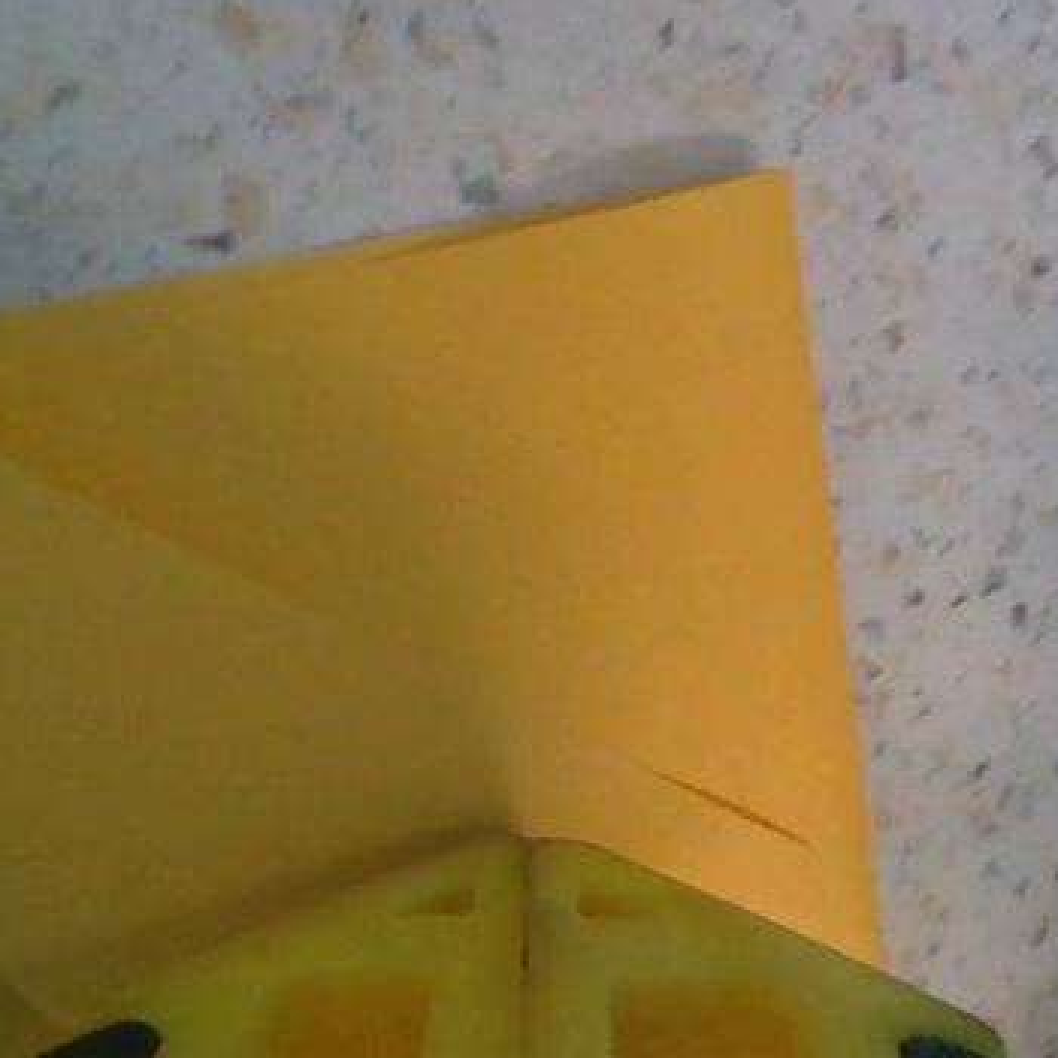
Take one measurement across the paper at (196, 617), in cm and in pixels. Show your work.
Real span ≈ 4.4 cm
Edge pixels: (168, 284), (223, 926)
Span in pixels = √((223 - 168)² + (926 - 284)²) = 644 px
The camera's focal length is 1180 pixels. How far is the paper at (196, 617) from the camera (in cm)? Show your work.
Distance from the camera = focal length · real span / span in pixels = 1180 · 4.4 / 644 = 8.1 cm
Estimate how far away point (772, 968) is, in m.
0.071
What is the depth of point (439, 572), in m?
0.087
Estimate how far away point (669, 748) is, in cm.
9.9
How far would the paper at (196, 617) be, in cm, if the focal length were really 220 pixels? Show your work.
Distance from the camera = focal length · real span / span in pixels = 220 · 4.4 / 644 = 1.5 cm
